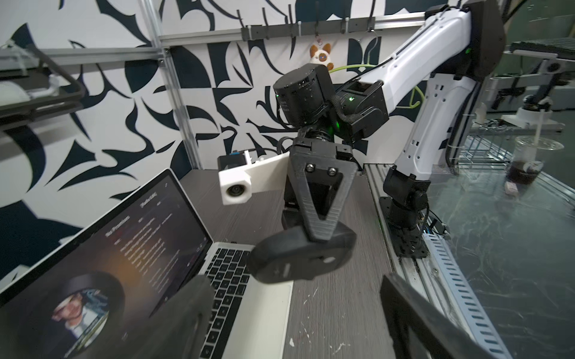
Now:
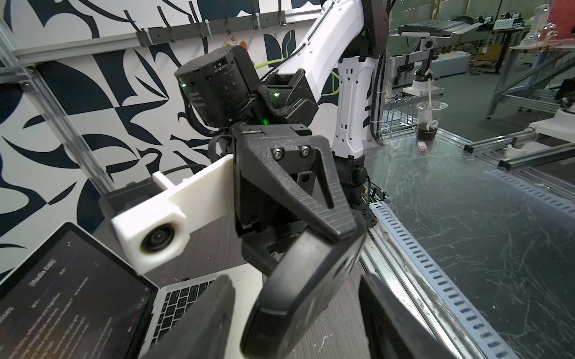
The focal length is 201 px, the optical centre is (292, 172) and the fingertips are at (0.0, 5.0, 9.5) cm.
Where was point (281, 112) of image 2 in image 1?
[347, 119]
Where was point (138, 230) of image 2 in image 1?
[227, 183]
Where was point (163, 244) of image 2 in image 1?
[237, 194]
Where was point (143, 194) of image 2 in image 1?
[236, 162]
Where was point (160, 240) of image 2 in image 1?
[236, 191]
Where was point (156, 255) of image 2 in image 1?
[233, 198]
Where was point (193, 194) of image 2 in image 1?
[260, 172]
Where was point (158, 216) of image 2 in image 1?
[238, 179]
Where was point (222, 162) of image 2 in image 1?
[282, 156]
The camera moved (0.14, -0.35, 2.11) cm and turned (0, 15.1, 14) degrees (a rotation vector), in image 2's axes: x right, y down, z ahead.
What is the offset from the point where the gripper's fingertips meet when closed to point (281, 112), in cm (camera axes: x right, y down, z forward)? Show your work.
In image 1: (347, 119)
Lens distortion: small
Without the rotation = (347, 119) rotated by (0, -15.1, -14) degrees = (279, 115)
Parallax in y = 115 - 112 = 3 px, too small to triangulate
Depth by eye: about 23.1 cm
Right of the camera: about -1.3 cm
Down from the camera: about -6.5 cm
From the fingertips = (right, down, depth) - fingertips = (-1.3, -6.5, 23.1) - (0.0, 5.0, 9.5) = (-1.3, -11.5, 13.6) cm
Between the fingers? no
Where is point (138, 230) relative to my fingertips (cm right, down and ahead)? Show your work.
In image 1: (227, 183)
Lens distortion: small
Without the rotation = (227, 183) rotated by (0, -15.1, -14) degrees = (167, 209)
Parallax in x = 167 - 138 = 29 px
Pixels from centre = 167 - 292 = -125 px
Depth = (focal length * move right - pixels from centre * move ahead) / parallax = (201 * 0.14 - (-125) * 2.11) / 29 = (28.14 - (-263.75)) / 29 = 291.89 / 29 = 10.1 cm
Right of the camera: about -7.8 cm
Down from the camera: about 2.7 cm
From the fingertips = (right, down, depth) - fingertips = (-7.8, 2.7, 10.1) - (0.0, 5.0, 9.5) = (-7.8, -2.3, 0.6) cm
Between the fingers? no
